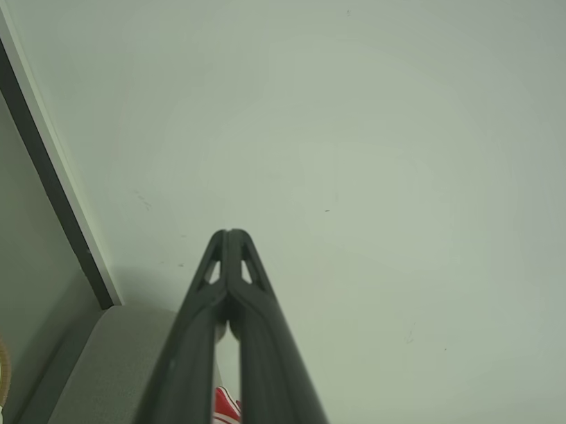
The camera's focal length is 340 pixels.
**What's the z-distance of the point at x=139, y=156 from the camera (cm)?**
60.2 centimeters

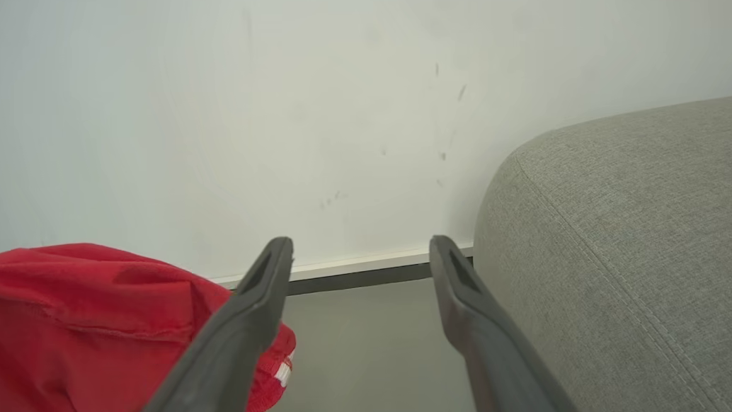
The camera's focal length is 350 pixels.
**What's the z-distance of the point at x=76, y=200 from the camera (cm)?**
58.1 centimeters

